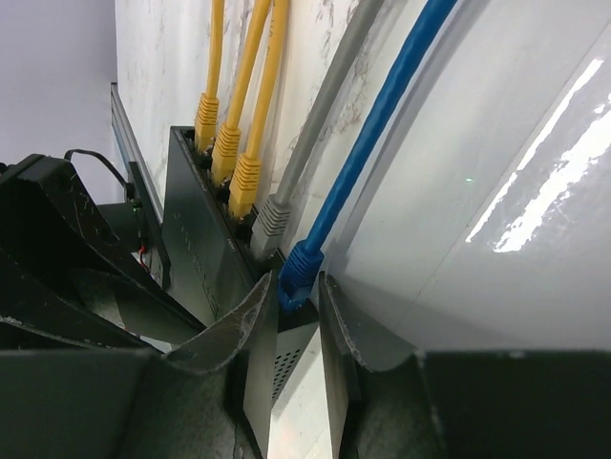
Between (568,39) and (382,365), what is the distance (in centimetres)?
7.2

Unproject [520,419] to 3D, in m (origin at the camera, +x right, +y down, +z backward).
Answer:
(0.018, 0.015, -0.030)

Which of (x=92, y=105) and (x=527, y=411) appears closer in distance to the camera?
(x=527, y=411)

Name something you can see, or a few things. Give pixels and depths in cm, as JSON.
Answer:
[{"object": "grey plug", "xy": [271, 218], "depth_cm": 15.6}, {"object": "blue plug", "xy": [304, 266], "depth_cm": 14.1}]

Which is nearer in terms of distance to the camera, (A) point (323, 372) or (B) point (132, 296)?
(A) point (323, 372)

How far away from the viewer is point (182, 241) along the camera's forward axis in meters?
0.247

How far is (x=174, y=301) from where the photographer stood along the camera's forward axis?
202mm

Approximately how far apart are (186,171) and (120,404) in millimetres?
200

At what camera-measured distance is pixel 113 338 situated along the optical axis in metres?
0.170

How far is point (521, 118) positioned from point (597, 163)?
0.018 m

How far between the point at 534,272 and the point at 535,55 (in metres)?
0.047

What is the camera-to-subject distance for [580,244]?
2.94 inches

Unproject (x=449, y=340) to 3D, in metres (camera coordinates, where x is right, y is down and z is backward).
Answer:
(0.041, 0.031, -0.105)

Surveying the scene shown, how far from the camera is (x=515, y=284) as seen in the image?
0.286 feet

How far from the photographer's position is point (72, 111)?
63.0 centimetres

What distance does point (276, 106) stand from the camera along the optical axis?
0.171 m

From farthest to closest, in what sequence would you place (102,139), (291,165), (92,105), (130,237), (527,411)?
(102,139), (92,105), (130,237), (291,165), (527,411)

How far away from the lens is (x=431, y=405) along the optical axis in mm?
38
